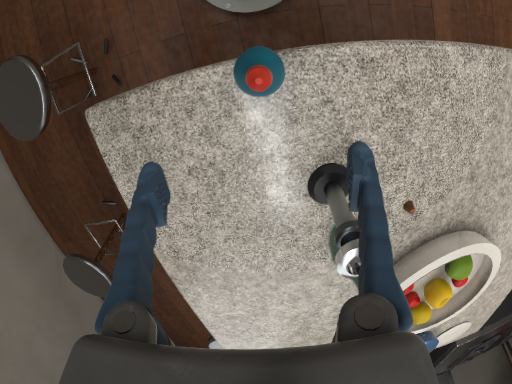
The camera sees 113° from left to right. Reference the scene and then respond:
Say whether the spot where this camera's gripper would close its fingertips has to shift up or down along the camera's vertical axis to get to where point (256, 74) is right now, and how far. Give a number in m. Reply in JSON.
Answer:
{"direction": "up", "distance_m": 0.114}

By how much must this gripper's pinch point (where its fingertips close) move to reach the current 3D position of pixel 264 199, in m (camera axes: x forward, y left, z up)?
(0.384, -0.019, -0.031)

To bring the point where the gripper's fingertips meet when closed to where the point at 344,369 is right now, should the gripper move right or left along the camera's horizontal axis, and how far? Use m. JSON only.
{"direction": "right", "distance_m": 0.020}

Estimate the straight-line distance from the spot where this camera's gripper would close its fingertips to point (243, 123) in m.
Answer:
0.31

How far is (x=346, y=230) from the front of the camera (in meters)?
0.38

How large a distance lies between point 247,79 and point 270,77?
0.03 meters

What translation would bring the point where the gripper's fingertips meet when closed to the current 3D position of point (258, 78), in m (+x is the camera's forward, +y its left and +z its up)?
(0.089, -0.004, 0.109)

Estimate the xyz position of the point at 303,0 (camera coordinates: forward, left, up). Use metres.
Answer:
(1.050, -0.239, 0.963)

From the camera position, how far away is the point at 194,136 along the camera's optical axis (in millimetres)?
483

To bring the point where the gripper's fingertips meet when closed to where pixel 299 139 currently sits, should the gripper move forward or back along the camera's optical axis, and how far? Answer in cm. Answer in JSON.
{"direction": "forward", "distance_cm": 30.7}

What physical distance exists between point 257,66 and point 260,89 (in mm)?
28

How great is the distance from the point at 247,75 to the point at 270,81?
0.03 metres

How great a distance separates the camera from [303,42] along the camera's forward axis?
1176mm

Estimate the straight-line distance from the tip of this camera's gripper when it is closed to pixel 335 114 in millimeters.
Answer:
339

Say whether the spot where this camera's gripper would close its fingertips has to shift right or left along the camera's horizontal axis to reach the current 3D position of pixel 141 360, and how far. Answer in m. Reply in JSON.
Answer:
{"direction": "left", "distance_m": 0.027}

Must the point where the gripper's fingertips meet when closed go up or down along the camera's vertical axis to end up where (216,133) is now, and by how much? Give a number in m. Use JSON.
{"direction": "up", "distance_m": 0.095}

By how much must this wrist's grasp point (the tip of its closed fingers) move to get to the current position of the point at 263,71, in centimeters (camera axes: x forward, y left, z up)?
(9.2, -0.9, 11.9)

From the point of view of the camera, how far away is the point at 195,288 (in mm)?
748

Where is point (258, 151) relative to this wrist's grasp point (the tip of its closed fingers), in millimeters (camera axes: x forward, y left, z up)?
(322, -6, 63)

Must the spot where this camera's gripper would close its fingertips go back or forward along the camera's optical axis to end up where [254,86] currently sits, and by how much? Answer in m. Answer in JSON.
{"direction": "forward", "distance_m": 0.100}
